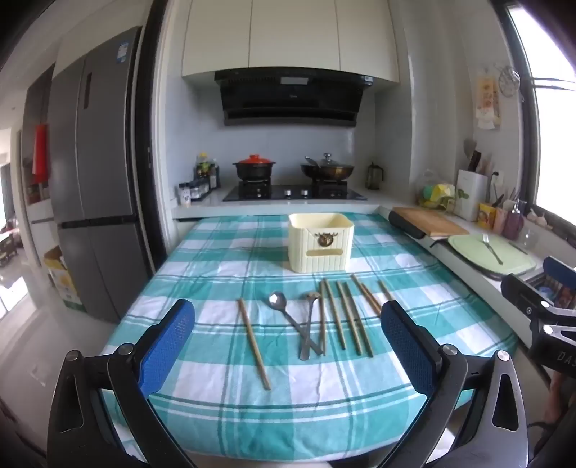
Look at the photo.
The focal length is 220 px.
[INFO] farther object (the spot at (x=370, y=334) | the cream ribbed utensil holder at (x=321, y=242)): cream ribbed utensil holder at (x=321, y=242)
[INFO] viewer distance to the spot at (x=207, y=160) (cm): 138.3
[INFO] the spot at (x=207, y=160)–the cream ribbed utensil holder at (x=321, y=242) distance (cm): 117.6
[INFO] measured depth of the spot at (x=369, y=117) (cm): 138.4
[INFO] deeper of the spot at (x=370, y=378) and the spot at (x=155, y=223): spot at (x=155, y=223)
